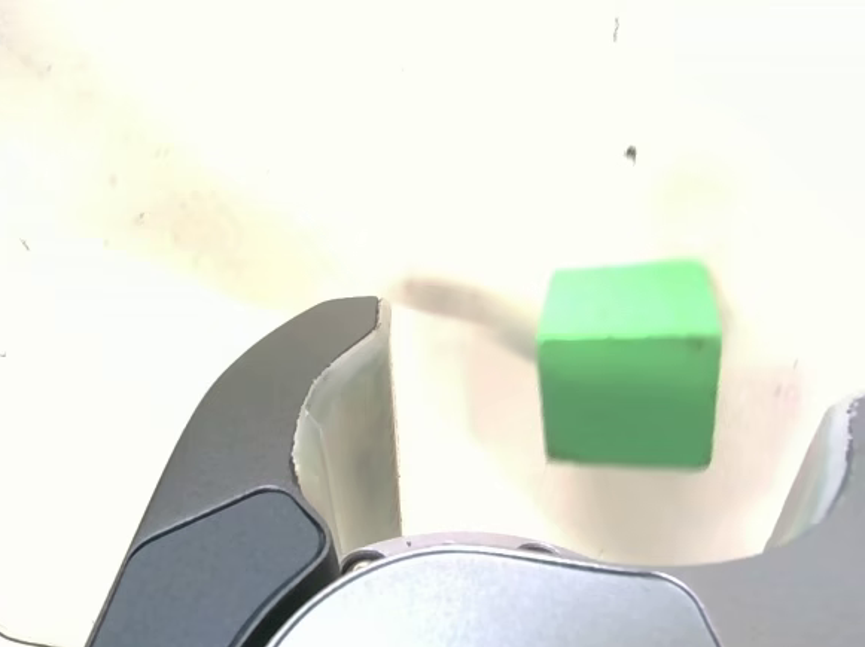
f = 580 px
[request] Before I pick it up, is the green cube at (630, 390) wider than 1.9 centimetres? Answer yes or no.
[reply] yes
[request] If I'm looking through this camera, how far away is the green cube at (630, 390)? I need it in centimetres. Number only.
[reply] 14.1
